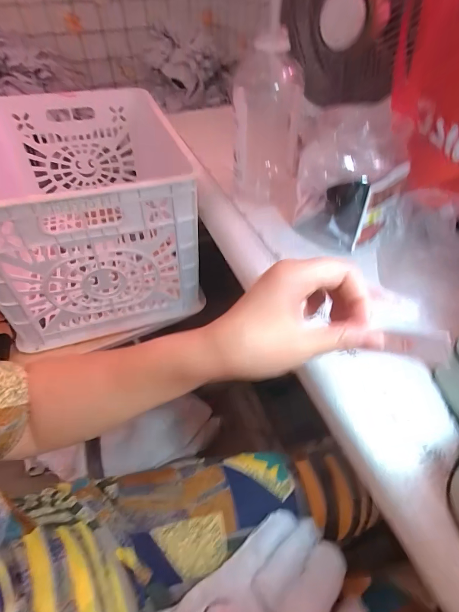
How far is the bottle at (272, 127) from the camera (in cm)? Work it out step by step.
Edges: (267, 33), (267, 204)
Real span ≈ 23.1 cm
Span in the image = 204 − 33 = 171 px
Focal length ≈ 330 px
Distance = focal length × real span / span in the image = 330 × 23.1 / 171 = 44.6 cm
